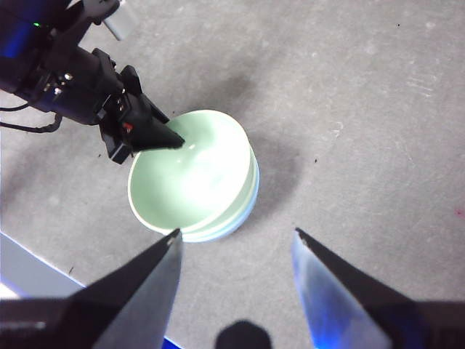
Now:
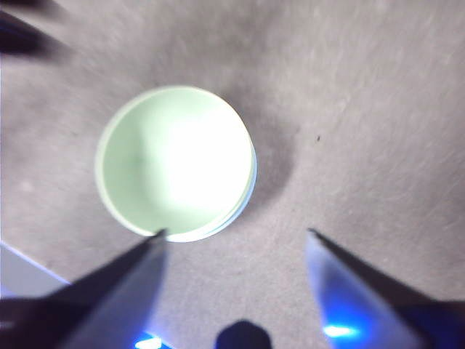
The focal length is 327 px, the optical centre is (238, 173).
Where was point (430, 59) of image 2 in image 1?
[412, 94]
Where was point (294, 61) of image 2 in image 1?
[294, 95]
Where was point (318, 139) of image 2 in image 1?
[315, 161]
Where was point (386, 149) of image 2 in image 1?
[375, 170]
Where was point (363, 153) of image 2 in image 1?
[355, 174]
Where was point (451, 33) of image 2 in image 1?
[431, 72]
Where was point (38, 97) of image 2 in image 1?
[68, 123]
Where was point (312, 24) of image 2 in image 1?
[310, 64]
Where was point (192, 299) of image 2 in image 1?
[200, 302]
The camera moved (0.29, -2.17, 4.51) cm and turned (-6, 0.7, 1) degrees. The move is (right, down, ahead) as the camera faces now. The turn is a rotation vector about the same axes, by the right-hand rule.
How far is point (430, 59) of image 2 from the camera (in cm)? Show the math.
Same point in image 1: (412, 94)
Lens distortion: small
Corrected for the turn = (412, 94) rotated by (6, -0.7, -1) degrees = (411, 54)
Shift in x = 411 - 430 = -19 px
Pixels from centre = 411 - 238 = 173 px
Depth = (focal length * move right - pixels from centre * move ahead) / shift = (327 * 0.29 - 173 * 4.51) / (-19) = (94.83 - 780.23) / (-19) = -685.4 / (-19) = 36.1 cm
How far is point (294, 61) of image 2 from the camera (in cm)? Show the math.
Same point in image 1: (294, 95)
Lens distortion: small
Corrected for the turn = (294, 95) rotated by (6, -0.7, -1) degrees = (290, 57)
Shift in x = 290 - 294 = -4 px, too small to triangulate
Estimated depth ≈ 38.7 cm
